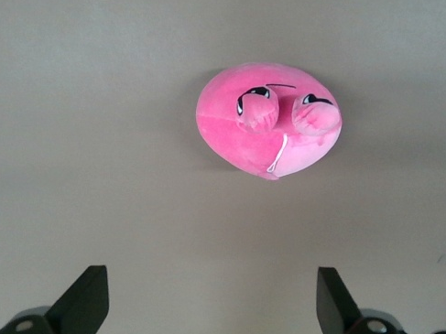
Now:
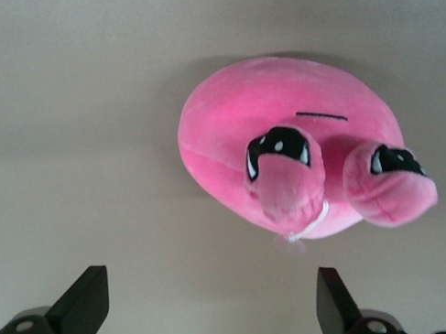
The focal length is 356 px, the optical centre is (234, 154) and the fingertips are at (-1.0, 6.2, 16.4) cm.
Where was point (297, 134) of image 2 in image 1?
[263, 87]
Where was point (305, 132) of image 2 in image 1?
[268, 88]
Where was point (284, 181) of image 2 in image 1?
[254, 103]
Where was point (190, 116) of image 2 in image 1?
[204, 95]
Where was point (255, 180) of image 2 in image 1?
[241, 114]
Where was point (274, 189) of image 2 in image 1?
[249, 108]
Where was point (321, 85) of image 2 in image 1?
[282, 71]
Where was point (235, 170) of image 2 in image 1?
[231, 120]
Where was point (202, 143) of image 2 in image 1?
[212, 108]
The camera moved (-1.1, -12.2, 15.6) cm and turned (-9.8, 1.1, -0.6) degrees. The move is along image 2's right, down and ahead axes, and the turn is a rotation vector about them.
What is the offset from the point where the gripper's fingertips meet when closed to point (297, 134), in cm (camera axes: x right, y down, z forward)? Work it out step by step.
In image 1: (263, 87)
Lens distortion: small
Without the rotation = (263, 87) rotated by (9.8, -1.1, 0.6) degrees = (258, 22)
Shift in y = 22 − 134 = -112 px
Pixels from centre = 22 − 154 = -132 px
Depth = (focal length × move down − pixels from centre × move ahead) ÷ shift = (356 × (-12.2) − (-132) × 15.6) ÷ (-112) = (-4343.2 − (-2059.2)) ÷ (-112) = -2284 ÷ (-112) = 20.4 cm
Right of the camera = (x − centre x) × depth ÷ focal length = (297 − 234) × 20.4 ÷ 356 = 3.6 cm
Down from the camera = (y − centre y) × depth ÷ focal length = (134 − 154) × 20.4 ÷ 356 = -1.1 cm
From the fingertips = (right, down, depth) − fingertips = (3.6, -1.1, 20.4) − (-1.0, 6.2, 16.4) = (4.6, -7.3, 4.0) cm
Between the fingers? no
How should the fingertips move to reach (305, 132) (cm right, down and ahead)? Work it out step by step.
In image 1: (268, 88)
Lens distortion: small
Without the rotation = (268, 88) rotated by (9.8, -1.1, 0.6) degrees = (264, 23)
Shift in y = 23 − 132 = -109 px
Pixels from centre = 23 − 154 = -131 px
Depth = (focal length × move down − pixels from centre × move ahead) ÷ shift = (356 × (-12.2) − (-131) × 15.6) ÷ (-109) = (-4343.2 − (-2043.6)) ÷ (-109) = -2299.6 ÷ (-109) = 21.1 cm
Right of the camera = (x − centre x) × depth ÷ focal length = (305 − 234) × 21.1 ÷ 356 = 4.2 cm
Down from the camera = (y − centre y) × depth ÷ focal length = (132 − 154) × 21.1 ÷ 356 = -1.3 cm
From the fingertips = (right, down, depth) − fingertips = (4.2, -1.3, 21.1) − (-1.0, 6.2, 16.4) = (5.2, -7.5, 4.7) cm
Between the fingers? no
